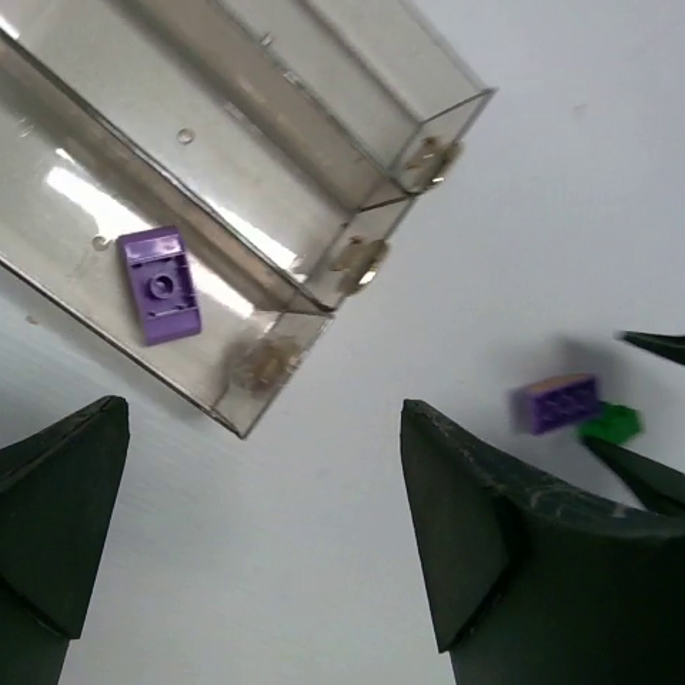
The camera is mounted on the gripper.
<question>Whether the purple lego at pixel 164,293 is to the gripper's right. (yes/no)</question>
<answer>no</answer>
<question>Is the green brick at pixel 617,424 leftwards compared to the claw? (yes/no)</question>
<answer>no</answer>
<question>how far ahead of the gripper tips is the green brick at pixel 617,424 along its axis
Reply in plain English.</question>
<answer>0.140 m along the approach axis.</answer>
